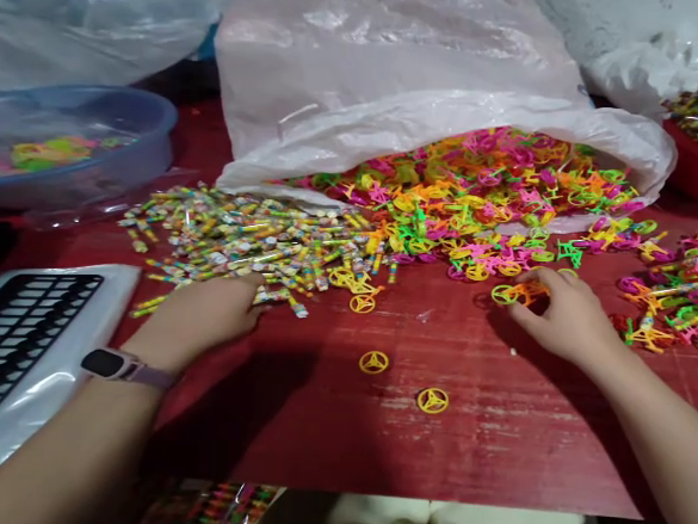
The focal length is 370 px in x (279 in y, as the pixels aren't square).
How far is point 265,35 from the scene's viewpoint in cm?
60.4

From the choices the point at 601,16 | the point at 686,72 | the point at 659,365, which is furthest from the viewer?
the point at 601,16

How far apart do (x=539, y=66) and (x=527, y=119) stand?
1.005ft

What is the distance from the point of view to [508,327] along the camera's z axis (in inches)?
16.01

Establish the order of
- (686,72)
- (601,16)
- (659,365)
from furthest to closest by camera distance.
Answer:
(601,16) → (686,72) → (659,365)

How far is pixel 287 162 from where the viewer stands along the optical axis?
49.4 centimetres

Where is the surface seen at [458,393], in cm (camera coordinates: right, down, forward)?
(11.4, 18.1, 37.3)

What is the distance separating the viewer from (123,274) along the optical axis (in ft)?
1.860

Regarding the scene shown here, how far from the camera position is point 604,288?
0.422 metres

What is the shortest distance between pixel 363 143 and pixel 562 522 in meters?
0.579

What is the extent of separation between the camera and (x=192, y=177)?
745mm

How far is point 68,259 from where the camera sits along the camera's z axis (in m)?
0.672

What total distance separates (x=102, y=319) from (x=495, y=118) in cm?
53.1

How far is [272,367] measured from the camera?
1.459ft

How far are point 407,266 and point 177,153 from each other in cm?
62.0

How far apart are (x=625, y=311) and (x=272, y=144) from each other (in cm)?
50.7

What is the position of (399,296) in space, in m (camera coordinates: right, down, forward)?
(0.068, 0.058, 0.479)

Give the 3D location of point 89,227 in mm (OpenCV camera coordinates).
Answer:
(-364, -67, 689)

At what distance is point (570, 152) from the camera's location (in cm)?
48.4

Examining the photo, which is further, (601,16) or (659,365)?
(601,16)

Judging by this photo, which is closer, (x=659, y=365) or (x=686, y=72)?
(x=659, y=365)

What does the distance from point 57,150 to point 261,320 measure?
2.095 feet
